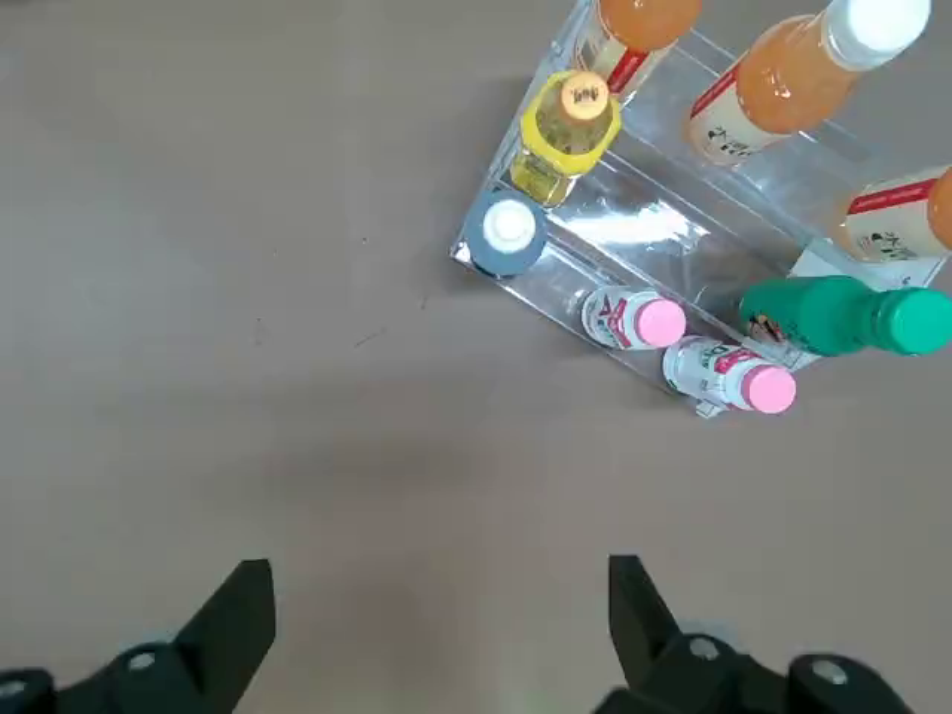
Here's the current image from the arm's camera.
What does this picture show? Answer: It shows a clear plastic rack of assorted drink bottles on a plain grey-brown surface, with two black gripper fingers at the bottom of the view.
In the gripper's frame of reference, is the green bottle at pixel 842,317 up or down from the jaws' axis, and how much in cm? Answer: 5.4 cm up.
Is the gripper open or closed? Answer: The gripper is open, with its two black fingers spread wide apart.
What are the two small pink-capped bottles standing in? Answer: They are standing in a clear plastic rack.
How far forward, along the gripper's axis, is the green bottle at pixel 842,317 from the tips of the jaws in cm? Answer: 27.9 cm.
